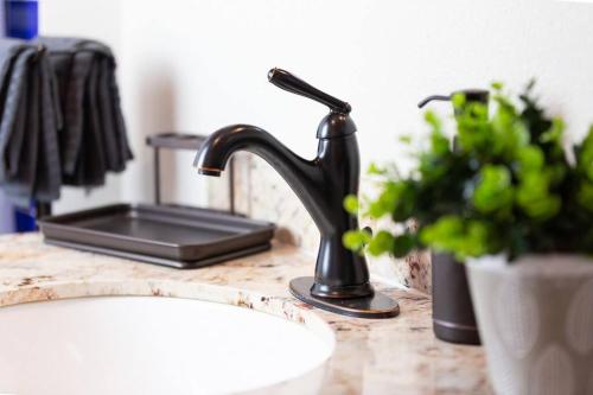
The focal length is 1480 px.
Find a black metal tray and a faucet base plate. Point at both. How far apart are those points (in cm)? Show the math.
Black metal tray: at (160, 233), depth ≈ 147.3 cm
Faucet base plate: at (344, 304), depth ≈ 123.8 cm
Gap in the image plane ≈ 18.4 cm
Depth gap = 147.3 − 123.8 = 23.5 cm
Distance = √(gap in the image plane² + depth gap²) = √(18.4² + 23.5²) = 29.8 cm
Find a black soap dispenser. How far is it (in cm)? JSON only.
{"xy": [453, 274], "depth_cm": 114.4}
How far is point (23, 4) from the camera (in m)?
1.818
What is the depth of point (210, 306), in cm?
130.5
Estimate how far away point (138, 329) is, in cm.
132.4
